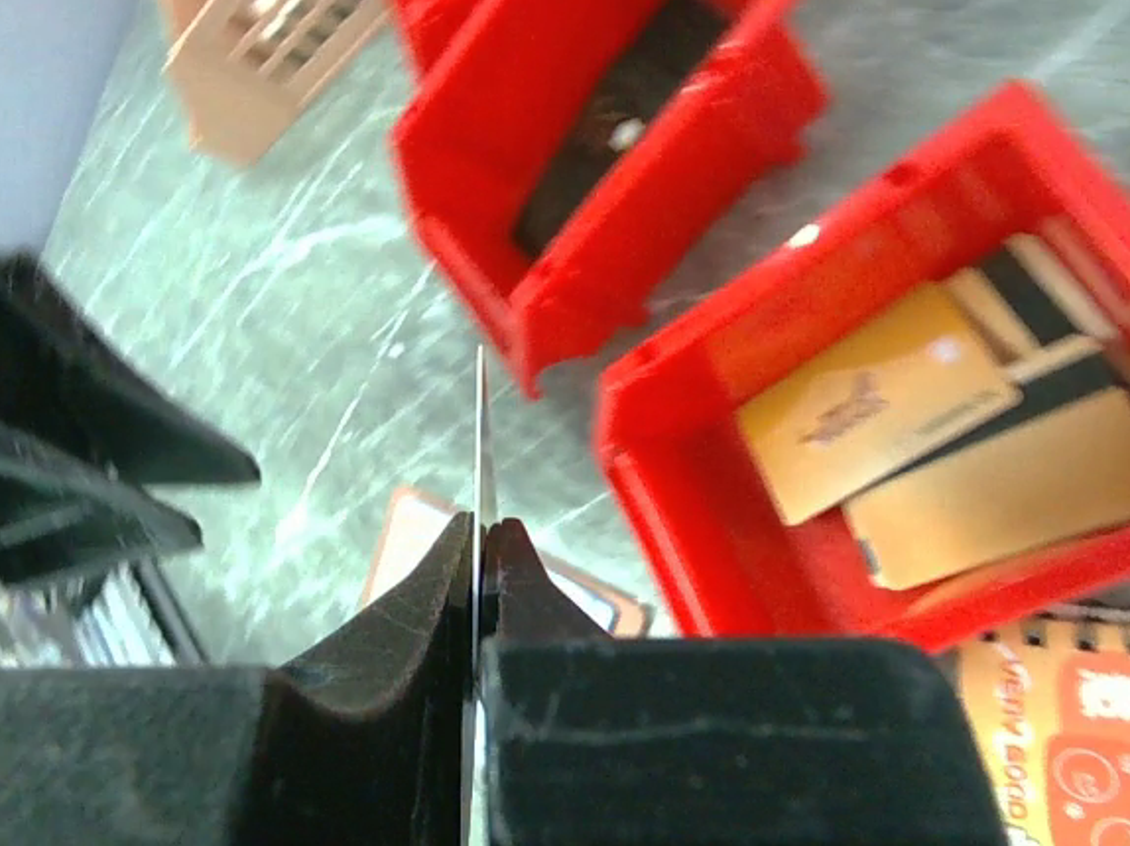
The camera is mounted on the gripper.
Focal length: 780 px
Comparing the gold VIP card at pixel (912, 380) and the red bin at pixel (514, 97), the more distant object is the red bin.
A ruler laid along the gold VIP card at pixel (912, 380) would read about 8.7 cm.
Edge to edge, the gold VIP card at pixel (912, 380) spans 4.9 cm.
